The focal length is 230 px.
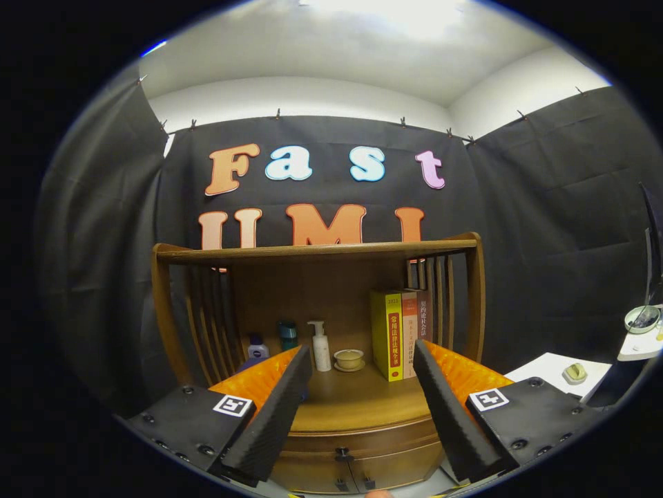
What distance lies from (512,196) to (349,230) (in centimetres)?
112.8

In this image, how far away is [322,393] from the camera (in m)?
0.459

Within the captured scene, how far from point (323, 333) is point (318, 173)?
0.887 m

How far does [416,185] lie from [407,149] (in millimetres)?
332

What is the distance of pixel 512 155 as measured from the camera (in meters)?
1.089

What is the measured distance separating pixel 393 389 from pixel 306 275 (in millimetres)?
444

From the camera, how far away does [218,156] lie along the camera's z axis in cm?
107.8

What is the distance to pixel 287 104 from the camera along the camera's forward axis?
139.7cm

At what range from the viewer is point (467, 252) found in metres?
0.374

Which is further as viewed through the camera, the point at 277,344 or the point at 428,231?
the point at 428,231

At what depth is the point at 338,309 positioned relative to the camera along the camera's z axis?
26.13 inches

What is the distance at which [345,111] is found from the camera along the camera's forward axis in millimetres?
1468

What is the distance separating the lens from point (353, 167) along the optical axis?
3.839 ft

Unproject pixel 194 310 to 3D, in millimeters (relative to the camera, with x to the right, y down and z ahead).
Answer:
(-309, 150, 419)

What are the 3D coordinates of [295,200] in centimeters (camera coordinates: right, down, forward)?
(-17.7, -26.7, 107.3)

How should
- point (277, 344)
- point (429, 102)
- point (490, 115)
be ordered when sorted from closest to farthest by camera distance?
1. point (277, 344)
2. point (490, 115)
3. point (429, 102)

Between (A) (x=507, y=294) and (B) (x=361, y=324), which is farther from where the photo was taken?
(A) (x=507, y=294)
